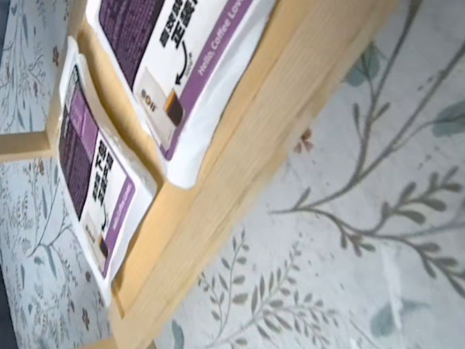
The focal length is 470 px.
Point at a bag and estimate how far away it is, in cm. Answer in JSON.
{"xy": [107, 181], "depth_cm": 26.2}
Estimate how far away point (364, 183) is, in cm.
16.1
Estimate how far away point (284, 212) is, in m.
0.19
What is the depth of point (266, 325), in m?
0.21
